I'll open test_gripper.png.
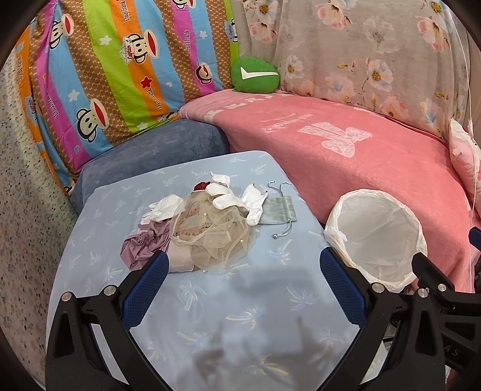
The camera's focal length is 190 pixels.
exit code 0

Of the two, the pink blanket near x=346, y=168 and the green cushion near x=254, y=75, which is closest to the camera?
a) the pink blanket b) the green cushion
a)
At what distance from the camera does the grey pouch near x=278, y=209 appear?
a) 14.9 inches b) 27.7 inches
a)
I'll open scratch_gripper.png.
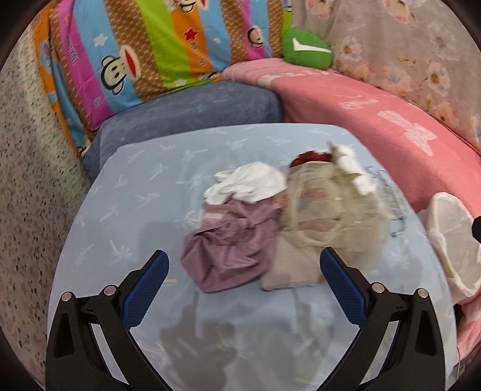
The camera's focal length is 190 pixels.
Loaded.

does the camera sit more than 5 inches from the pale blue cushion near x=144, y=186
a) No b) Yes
b)
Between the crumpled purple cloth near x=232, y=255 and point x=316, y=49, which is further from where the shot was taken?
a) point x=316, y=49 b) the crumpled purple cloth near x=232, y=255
a)
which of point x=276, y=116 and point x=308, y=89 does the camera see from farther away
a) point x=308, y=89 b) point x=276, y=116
b)
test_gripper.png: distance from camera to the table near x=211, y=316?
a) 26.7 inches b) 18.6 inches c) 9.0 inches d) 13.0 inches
c)
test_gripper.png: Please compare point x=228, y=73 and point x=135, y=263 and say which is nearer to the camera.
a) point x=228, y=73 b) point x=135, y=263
b)
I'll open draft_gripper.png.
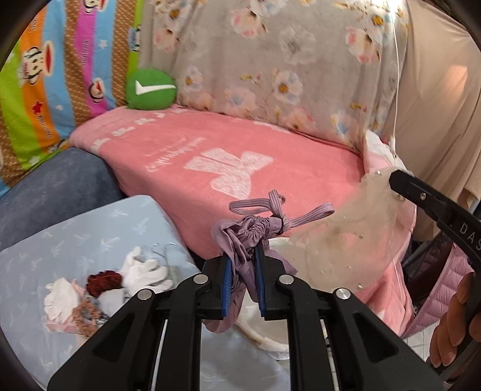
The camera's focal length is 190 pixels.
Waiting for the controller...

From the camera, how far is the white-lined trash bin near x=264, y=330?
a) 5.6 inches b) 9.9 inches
b)
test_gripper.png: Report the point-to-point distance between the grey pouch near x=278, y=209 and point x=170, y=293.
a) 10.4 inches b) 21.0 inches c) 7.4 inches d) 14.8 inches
a)
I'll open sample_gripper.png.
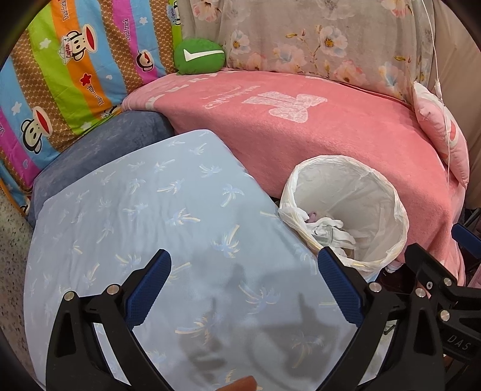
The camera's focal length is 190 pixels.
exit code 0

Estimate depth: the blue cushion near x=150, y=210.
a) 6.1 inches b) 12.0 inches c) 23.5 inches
b)
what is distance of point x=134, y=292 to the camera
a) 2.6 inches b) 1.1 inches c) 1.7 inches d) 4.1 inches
a)
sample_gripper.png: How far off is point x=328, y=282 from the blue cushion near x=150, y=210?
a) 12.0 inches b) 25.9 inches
a)
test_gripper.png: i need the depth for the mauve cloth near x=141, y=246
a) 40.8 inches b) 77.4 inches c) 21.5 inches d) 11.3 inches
d)
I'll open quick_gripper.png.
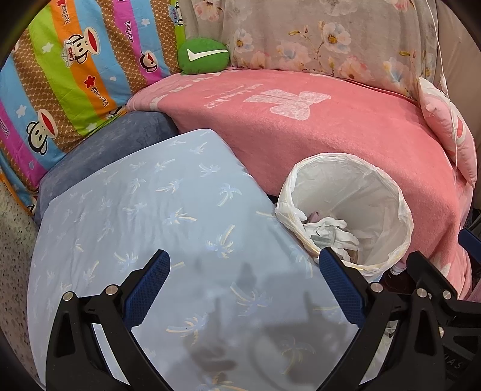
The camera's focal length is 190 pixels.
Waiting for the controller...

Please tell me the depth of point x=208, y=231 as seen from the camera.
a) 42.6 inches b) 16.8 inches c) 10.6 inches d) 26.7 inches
c)
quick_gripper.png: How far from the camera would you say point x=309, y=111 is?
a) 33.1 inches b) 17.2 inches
b)
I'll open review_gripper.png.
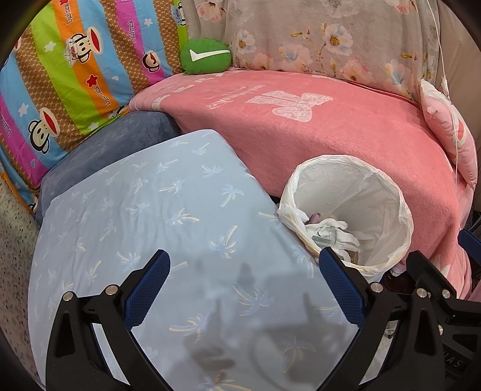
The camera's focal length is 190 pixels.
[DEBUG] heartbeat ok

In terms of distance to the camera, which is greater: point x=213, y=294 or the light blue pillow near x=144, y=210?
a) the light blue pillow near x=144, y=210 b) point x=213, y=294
a)
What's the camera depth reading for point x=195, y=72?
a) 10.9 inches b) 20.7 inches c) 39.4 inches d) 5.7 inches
c)
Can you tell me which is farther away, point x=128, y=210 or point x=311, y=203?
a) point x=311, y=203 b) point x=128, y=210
a)
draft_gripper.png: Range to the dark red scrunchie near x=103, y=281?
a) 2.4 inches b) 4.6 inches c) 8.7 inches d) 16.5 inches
c)
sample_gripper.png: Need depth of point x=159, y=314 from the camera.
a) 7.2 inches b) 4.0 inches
a)
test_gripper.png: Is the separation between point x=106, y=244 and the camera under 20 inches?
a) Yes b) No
a)
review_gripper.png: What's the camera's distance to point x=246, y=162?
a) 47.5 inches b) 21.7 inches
b)
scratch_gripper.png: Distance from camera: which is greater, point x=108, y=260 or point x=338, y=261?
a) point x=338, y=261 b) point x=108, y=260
b)
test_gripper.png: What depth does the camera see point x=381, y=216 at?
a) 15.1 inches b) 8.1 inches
a)
